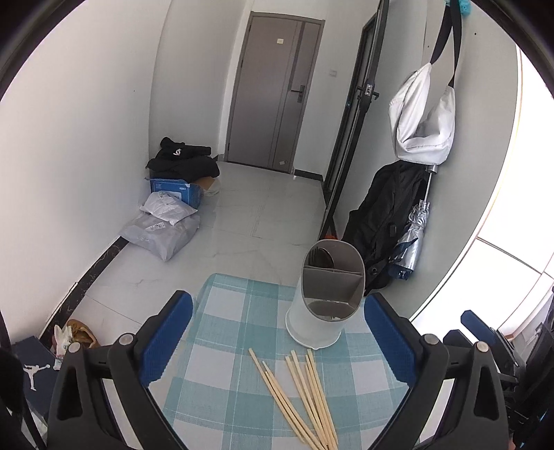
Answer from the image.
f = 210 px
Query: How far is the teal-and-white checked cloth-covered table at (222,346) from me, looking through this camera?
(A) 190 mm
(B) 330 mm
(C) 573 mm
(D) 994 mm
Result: (B) 330 mm
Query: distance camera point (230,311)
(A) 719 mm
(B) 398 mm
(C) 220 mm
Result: (B) 398 mm
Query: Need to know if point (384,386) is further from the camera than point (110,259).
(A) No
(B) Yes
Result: (A) No
